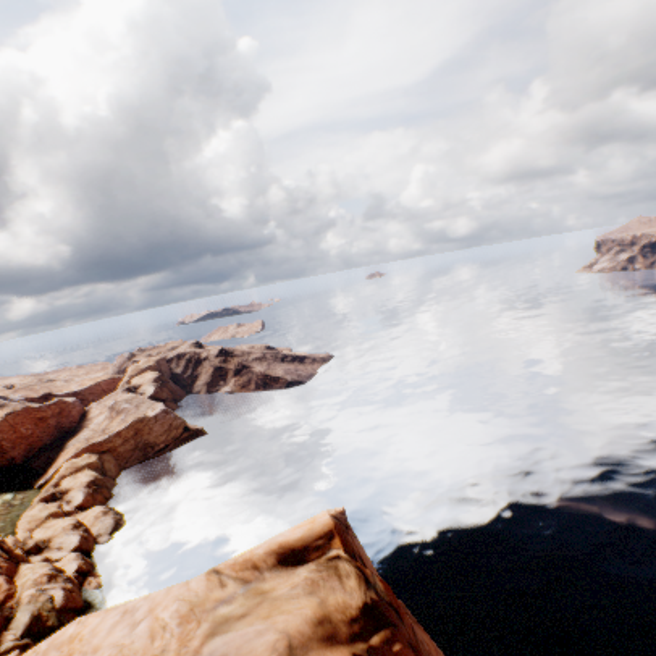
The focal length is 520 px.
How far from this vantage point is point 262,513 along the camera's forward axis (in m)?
57.4

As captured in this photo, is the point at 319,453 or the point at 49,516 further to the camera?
the point at 319,453

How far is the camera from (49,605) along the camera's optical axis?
134ft

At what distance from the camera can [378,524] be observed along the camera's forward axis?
51.2 m

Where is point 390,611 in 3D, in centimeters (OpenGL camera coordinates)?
(179, -826, -1392)

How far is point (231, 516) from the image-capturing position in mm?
57829

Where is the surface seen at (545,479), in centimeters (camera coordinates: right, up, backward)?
(2346, -1689, -5508)

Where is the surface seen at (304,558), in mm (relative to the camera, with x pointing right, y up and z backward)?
(-737, -7223, -15069)

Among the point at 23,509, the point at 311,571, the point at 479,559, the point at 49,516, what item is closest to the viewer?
the point at 311,571

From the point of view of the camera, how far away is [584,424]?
2663 inches

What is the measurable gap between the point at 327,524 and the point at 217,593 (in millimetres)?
4523

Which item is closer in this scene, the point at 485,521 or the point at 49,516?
the point at 485,521

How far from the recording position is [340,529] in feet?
56.5

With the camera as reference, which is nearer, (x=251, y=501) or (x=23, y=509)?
(x=251, y=501)

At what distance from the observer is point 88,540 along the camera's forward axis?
54846mm

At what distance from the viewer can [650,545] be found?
136 ft

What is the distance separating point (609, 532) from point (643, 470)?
12834 mm

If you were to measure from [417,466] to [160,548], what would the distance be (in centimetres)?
3192

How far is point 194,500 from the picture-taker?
63795 mm

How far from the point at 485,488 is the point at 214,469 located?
3847 centimetres

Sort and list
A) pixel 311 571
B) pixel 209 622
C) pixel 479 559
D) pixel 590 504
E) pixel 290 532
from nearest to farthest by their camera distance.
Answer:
pixel 209 622
pixel 311 571
pixel 290 532
pixel 479 559
pixel 590 504

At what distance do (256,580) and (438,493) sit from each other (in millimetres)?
45256

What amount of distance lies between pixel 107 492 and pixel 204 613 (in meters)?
63.5
